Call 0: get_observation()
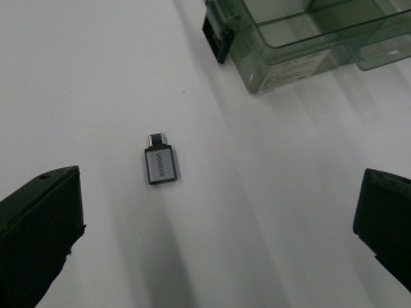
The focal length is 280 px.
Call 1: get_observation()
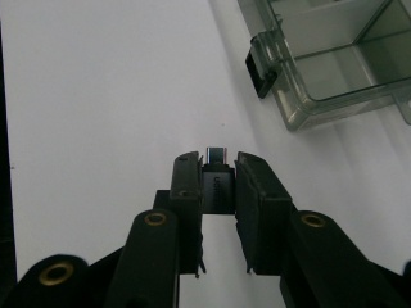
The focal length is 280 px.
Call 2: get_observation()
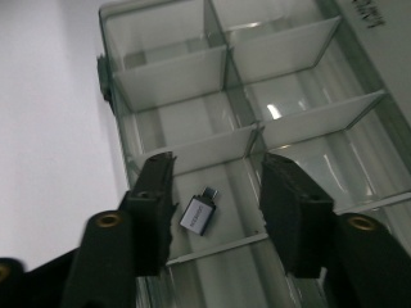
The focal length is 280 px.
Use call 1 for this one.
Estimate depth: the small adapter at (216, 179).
About 10.3cm.
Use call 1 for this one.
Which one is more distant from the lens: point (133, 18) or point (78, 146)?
Point (133, 18) lies farther out.
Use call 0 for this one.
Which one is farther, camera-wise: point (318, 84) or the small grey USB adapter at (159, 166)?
point (318, 84)
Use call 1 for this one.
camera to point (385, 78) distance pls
The camera is 16.8cm from point (385, 78).
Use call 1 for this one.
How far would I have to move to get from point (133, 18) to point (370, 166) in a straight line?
About 17.9cm.
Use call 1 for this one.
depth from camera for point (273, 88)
16.7cm or so.
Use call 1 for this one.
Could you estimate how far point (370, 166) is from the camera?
16.5cm or so.
